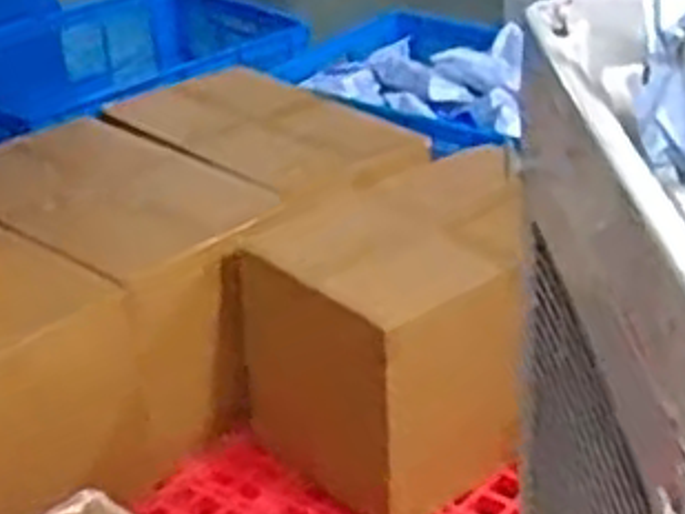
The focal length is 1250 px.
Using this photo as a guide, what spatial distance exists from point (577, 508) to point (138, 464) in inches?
36.17

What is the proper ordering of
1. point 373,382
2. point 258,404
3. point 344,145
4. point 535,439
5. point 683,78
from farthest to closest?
1. point 344,145
2. point 258,404
3. point 373,382
4. point 535,439
5. point 683,78

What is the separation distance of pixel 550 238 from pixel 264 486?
1091 millimetres

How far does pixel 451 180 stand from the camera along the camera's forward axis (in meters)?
2.155

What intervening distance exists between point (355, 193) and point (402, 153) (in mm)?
113

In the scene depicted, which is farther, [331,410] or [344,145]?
[344,145]

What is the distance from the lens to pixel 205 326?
1.971 m

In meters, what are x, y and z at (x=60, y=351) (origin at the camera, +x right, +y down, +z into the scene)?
(-0.398, 0.133, 1.856)

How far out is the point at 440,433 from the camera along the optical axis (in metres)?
1.874

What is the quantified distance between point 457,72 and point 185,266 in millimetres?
864

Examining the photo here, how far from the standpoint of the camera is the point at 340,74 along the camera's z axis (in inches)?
100.27

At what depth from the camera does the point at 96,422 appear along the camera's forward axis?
6.183ft

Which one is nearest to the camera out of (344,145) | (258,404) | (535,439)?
(535,439)

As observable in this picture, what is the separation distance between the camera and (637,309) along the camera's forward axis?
0.758 m

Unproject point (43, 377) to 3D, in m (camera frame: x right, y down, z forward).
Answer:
(-0.421, 0.170, 1.849)

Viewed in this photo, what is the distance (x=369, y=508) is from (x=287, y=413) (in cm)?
19.4

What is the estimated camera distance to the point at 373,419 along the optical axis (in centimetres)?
187.2

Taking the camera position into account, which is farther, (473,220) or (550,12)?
(473,220)

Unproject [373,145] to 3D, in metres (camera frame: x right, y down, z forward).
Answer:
(0.056, -0.198, 2.217)

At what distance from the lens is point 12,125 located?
2.608m

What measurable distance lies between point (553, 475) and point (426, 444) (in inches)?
27.41

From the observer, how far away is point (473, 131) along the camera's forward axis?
8.240ft

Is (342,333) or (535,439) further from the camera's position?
(342,333)
